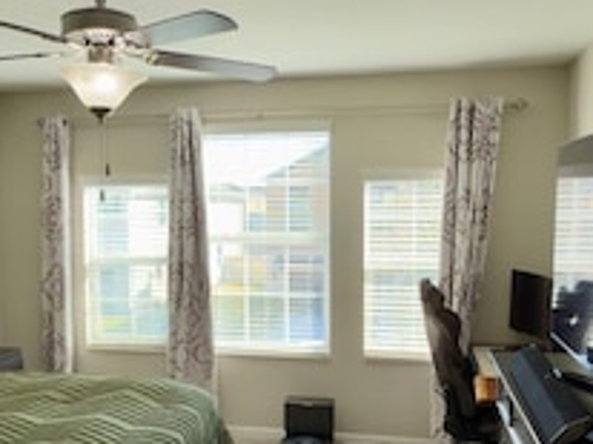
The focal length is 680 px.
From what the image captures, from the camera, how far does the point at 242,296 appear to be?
15.0 feet

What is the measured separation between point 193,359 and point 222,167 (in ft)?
4.22

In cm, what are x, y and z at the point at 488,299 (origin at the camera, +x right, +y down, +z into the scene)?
(116, 49, 429)

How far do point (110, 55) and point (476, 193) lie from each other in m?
2.54

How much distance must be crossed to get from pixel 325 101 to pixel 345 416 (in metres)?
2.03

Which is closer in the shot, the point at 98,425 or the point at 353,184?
the point at 98,425

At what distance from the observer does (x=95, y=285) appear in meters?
4.73

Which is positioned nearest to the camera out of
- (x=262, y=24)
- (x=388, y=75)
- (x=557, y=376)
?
(x=557, y=376)

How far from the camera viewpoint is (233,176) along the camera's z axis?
14.9 feet

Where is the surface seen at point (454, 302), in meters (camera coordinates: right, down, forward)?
(0.93, 0.50, 4.21)

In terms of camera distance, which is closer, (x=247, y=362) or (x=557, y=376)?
(x=557, y=376)

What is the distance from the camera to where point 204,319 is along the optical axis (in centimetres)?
443

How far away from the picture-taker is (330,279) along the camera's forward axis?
14.5 feet

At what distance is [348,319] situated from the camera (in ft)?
14.5

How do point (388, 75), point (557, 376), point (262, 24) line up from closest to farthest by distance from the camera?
point (557, 376) → point (262, 24) → point (388, 75)

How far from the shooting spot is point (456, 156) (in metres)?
4.20

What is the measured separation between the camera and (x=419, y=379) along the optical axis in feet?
14.3

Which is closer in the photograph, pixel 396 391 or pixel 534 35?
pixel 534 35

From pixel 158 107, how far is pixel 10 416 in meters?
2.45

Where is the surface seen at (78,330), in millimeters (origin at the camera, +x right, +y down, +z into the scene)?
(-1565, 785, 4708)

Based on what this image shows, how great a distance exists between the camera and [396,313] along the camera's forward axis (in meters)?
4.42

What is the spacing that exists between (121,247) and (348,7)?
2.54 meters

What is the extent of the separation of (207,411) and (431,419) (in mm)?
1862
